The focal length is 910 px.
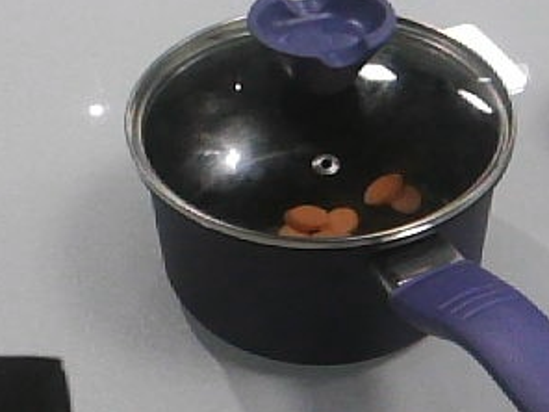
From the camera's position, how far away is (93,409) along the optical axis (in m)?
0.41

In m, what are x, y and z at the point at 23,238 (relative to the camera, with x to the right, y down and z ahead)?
(-0.132, 0.017, 0.488)

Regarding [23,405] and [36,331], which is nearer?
[23,405]

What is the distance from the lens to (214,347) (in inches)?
16.89

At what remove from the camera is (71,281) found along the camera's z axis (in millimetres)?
464

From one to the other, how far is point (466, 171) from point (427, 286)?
68mm

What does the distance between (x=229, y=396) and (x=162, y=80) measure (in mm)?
150

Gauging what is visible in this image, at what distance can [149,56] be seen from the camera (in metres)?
0.61

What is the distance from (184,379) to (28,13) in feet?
1.12

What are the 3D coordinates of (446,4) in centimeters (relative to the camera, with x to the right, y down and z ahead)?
(12.1, -14.2, 64.0)

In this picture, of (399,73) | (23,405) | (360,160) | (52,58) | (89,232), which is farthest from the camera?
(52,58)

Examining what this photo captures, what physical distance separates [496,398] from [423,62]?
16.1 centimetres

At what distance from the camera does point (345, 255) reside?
1.158 feet

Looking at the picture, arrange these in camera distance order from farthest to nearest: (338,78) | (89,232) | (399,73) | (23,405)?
(89,232), (399,73), (338,78), (23,405)

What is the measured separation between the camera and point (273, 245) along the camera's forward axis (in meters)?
0.35

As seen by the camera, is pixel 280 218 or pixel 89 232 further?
pixel 89 232

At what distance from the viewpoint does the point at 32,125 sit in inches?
22.01

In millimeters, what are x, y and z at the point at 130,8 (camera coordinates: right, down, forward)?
(-101, -140, 652)

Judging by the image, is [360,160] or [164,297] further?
[164,297]

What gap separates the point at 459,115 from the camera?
1.341 ft

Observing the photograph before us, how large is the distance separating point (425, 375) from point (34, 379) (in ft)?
1.09

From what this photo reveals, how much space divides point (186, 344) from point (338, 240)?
0.12 metres

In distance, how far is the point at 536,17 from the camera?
24.54 inches
